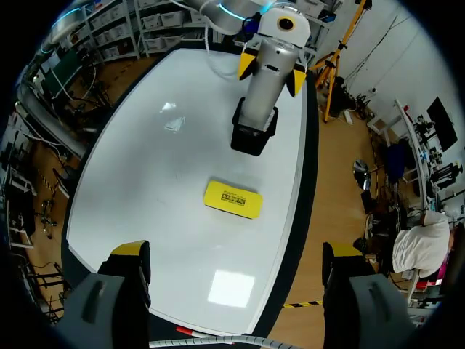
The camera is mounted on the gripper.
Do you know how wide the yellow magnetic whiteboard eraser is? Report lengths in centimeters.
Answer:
approximately 4.7 cm
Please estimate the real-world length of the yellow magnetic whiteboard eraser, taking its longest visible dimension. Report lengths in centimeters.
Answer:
approximately 10.8 cm
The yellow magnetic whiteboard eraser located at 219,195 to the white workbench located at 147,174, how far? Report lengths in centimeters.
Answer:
approximately 17.8 cm
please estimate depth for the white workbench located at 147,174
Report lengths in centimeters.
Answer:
approximately 30.9 cm
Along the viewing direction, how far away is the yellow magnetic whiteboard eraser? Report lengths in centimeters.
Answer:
approximately 28.7 cm
